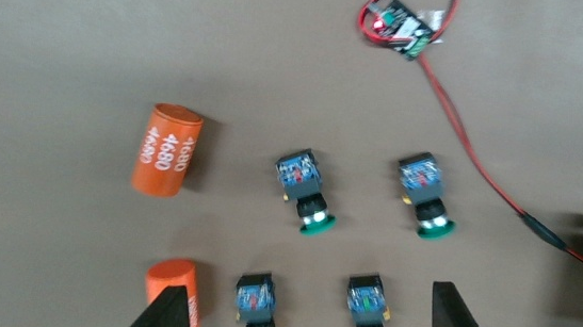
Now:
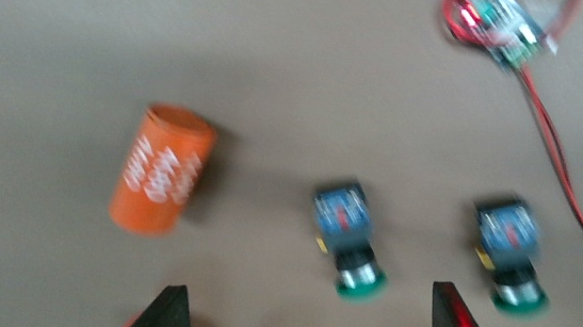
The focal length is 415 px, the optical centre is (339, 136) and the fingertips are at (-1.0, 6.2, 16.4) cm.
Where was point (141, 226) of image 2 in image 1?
[154, 192]
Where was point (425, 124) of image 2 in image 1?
[355, 104]
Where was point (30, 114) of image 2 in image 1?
[68, 119]
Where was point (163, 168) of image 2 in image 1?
[167, 146]
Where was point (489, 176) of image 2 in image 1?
[406, 139]
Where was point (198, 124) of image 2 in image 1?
[192, 116]
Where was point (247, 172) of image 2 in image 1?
[230, 149]
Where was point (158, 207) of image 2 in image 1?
[165, 175]
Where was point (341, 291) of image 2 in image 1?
[303, 231]
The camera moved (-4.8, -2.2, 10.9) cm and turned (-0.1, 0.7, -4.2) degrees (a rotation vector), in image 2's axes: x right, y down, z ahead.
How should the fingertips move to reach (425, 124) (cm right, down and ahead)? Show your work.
Match in image 1: (355, 104)
Lens distortion: small
Corrected for the turn = (355, 104) rotated by (0.1, -0.7, 4.2) degrees = (352, 104)
Disparity in x = 352 - 425 = -73 px
Pixels from centre = 352 - 339 = 13 px
Depth = (focal length * move right - pixels from centre * move ahead) / disparity = (415 * (-4.8) - 13 * 10.9) / (-73) = (-1992 - 141.7) / (-73) = -2133.7 / (-73) = 29.2 cm
Right of the camera = (x - centre x) * depth / focal length = (425 - 339) * 29.2 / 415 = 6.1 cm
Down from the camera = (y - centre y) * depth / focal length = (124 - 136) * 29.2 / 415 = -0.8 cm
From the fingertips = (right, down, depth) - fingertips = (6.1, -0.8, 29.2) - (-1.0, 6.2, 16.4) = (7.1, -7.0, 12.8) cm
Between the fingers? no
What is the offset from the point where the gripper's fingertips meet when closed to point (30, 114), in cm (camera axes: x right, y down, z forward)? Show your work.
Match in image 1: (68, 119)
Lens distortion: small
Corrected for the turn = (68, 119) rotated by (0.1, -0.7, 4.2) degrees = (63, 98)
Disparity in x = 63 - 30 = 33 px
Pixels from centre = 63 - 339 = -276 px
Depth = (focal length * move right - pixels from centre * move ahead) / disparity = (415 * (-4.8) - (-276) * 10.9) / 33 = (-1992 - (-3008.4)) / 33 = 1016.4 / 33 = 30.8 cm
Right of the camera: about -23.2 cm
Down from the camera: about -1.7 cm
From the fingertips = (right, down, depth) - fingertips = (-23.2, -1.7, 30.8) - (-1.0, 6.2, 16.4) = (-22.2, -7.9, 14.4) cm
Between the fingers? no
